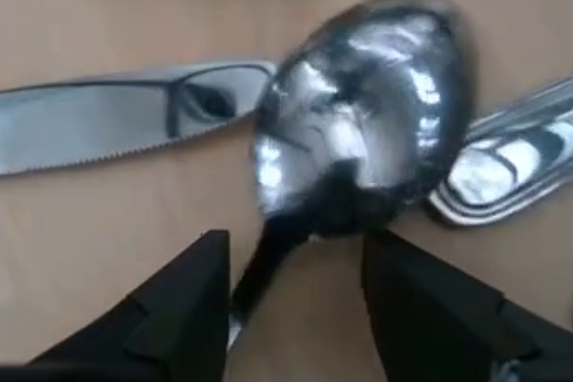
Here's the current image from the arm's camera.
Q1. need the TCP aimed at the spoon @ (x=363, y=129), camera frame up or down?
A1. up

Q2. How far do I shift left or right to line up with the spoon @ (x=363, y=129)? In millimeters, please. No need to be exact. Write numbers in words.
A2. ten millimetres right

